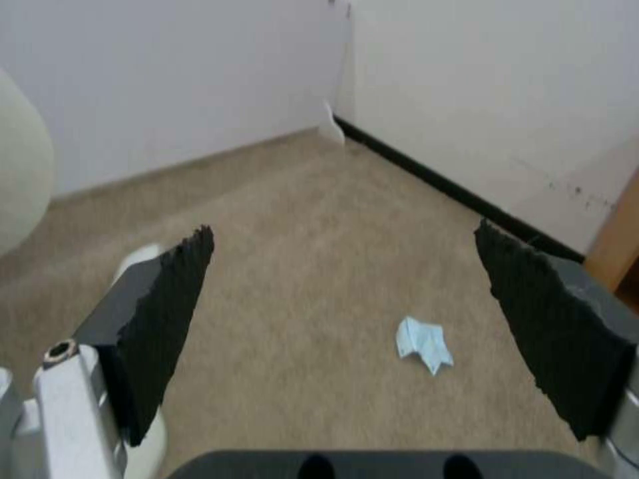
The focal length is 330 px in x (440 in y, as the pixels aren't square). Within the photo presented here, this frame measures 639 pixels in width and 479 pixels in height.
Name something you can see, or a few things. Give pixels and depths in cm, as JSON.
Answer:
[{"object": "blue face mask", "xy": [424, 342], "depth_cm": 64.9}]

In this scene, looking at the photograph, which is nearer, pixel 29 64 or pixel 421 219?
pixel 29 64

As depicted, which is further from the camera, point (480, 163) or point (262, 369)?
point (480, 163)

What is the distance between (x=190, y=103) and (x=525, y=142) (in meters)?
1.097

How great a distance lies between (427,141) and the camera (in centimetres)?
129.9

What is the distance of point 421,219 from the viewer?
108.6 cm

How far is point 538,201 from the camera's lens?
44.69 inches

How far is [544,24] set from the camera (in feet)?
3.367

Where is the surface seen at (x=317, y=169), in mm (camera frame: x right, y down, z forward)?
(-10, -186, 1151)

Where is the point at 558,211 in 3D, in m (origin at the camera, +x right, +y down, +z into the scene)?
(0.826, -0.070, 1.110)

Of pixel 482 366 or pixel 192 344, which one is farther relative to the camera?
pixel 482 366

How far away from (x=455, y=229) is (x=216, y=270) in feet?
2.628

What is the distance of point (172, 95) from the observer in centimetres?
81.2

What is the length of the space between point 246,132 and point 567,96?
1046mm

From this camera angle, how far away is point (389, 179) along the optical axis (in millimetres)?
1263

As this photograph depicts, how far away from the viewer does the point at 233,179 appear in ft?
3.139

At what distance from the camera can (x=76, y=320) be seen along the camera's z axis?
0.520 m

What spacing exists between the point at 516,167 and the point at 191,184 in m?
1.094
